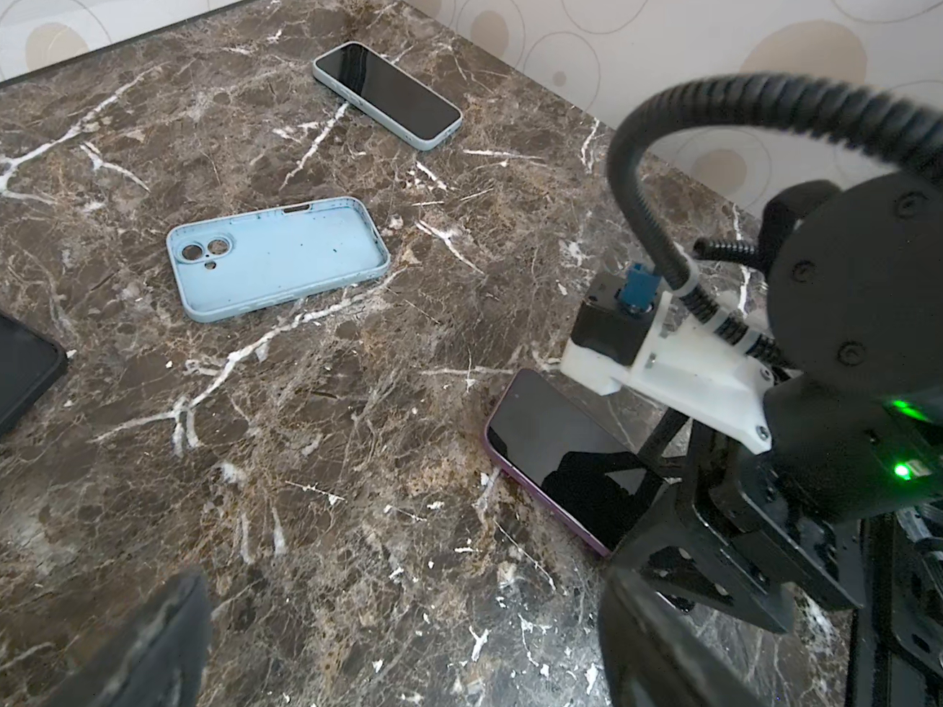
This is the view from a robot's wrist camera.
Prompt: To get the light blue case at 262,259 more centred, should the arm rotate the camera a bit right?
Response: no

Prompt: Is there more horizontal room between the light blue case at 262,259 and the left edge of the photo than between it and the right edge?
Response: no

